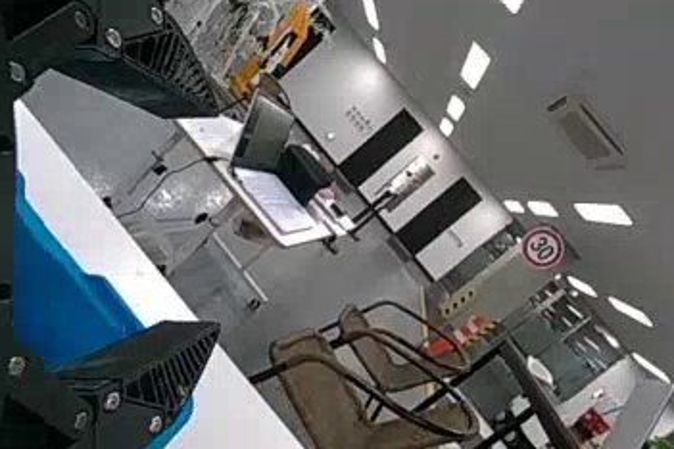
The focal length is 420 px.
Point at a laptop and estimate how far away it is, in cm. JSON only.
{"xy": [269, 119], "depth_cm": 131.0}
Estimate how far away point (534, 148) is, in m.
5.418
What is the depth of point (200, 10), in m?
4.607
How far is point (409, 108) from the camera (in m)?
8.319
